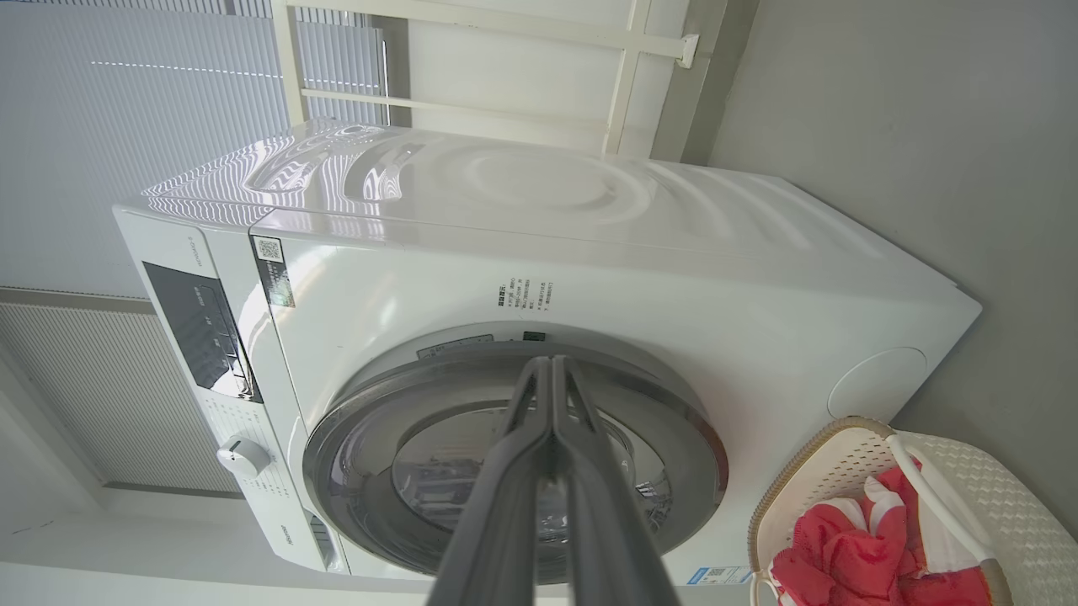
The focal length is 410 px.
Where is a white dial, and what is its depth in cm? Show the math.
Pixel: (241, 455)
Opposite edges: (226, 441), (259, 473)
Span in pixels = √((259 − 226)² + (473 − 441)²) = 46 px
Real span ≈ 6.0 cm
Depth = focal length × real span / span in pixels = 410 × 6.0 / 46 = 53.5 cm
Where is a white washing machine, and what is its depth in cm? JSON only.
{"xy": [372, 262], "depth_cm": 36.7}
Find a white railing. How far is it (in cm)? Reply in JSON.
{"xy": [627, 39], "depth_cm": 102.3}
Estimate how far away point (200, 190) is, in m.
0.409
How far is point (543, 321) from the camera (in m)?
0.398
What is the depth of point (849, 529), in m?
0.424
